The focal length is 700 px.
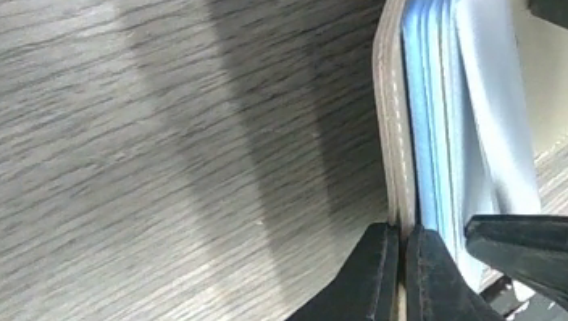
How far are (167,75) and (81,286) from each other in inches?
1.93

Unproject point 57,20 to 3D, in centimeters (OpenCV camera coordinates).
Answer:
(-4.0, -2.6, 13.5)

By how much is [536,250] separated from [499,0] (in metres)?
0.060

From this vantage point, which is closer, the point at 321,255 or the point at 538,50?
the point at 321,255

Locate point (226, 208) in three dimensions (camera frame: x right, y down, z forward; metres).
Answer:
(-0.013, 0.012, 0.174)

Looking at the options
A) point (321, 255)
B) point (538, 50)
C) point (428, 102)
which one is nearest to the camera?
point (428, 102)

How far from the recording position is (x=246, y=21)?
0.158 m

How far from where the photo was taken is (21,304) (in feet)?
0.501

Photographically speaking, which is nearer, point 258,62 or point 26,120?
point 26,120

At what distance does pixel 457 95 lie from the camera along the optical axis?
140 millimetres

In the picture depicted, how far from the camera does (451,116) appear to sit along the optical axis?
13.9 cm

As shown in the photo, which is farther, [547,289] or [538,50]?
[538,50]

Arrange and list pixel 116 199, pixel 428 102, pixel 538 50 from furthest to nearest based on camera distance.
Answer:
1. pixel 538 50
2. pixel 116 199
3. pixel 428 102

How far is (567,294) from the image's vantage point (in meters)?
0.160

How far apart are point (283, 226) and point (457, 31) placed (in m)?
0.076

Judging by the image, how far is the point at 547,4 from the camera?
20.2cm

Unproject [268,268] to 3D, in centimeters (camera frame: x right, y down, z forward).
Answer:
(-0.3, 2.9, 19.0)

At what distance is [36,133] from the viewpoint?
0.463 feet

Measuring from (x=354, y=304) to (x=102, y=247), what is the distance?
7.9 cm

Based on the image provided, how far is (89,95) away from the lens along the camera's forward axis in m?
0.144

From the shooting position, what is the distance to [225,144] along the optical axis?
0.548ft

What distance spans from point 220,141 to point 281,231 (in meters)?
0.035
